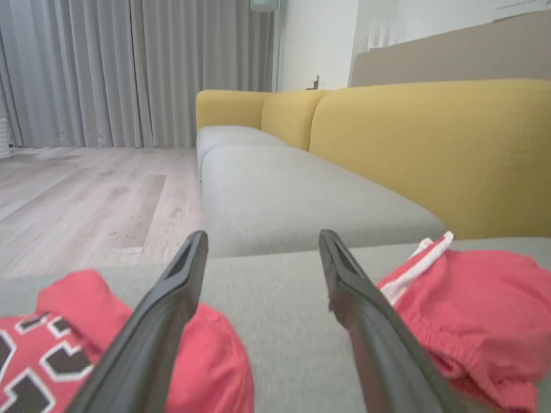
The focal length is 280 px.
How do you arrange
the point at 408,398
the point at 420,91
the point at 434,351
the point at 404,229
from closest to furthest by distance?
the point at 408,398, the point at 434,351, the point at 404,229, the point at 420,91

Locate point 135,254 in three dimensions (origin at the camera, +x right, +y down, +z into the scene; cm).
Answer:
(-54.9, 19.1, 106.6)

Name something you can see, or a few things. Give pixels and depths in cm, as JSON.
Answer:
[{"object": "mustard-yellow upholstered backrest", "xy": [446, 149], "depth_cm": 76.2}]

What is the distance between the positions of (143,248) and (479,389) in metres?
1.155

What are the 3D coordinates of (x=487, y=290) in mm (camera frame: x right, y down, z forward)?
(232, 92, 305)

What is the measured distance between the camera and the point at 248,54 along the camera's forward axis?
3307 mm

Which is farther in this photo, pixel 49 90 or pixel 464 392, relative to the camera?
pixel 49 90

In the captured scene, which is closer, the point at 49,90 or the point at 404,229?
the point at 404,229

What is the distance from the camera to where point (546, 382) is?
222mm

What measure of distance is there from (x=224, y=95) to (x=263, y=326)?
8.678 ft

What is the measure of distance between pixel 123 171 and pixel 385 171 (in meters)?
2.016

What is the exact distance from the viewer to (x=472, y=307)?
26.7cm

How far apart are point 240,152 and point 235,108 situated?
5.097 feet

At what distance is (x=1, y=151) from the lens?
2289 millimetres

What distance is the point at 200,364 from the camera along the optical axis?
0.193 m

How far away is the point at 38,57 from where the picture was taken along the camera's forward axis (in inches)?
106.87

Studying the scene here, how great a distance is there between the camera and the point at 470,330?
8.41 inches

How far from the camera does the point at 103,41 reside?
111.78 inches
